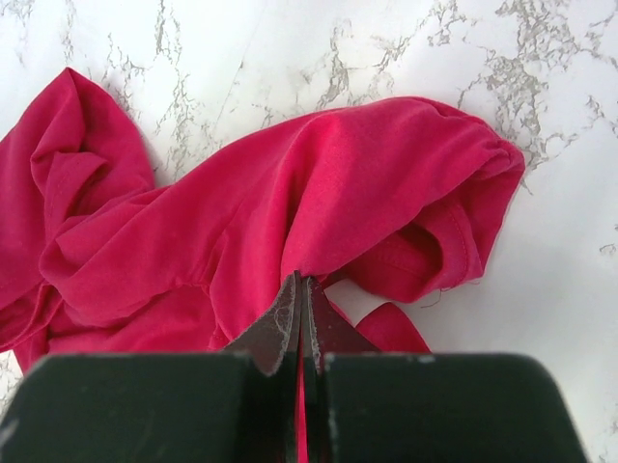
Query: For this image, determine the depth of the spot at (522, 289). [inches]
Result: approx. 7.5 in
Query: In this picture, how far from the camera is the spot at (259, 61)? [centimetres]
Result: approx. 25.4 cm
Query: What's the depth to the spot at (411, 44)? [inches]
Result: approx. 8.7 in
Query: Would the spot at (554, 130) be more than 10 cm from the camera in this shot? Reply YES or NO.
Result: YES
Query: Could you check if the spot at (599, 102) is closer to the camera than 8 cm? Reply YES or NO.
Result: NO
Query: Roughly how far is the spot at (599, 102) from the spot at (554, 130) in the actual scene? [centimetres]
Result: approx. 2.3 cm
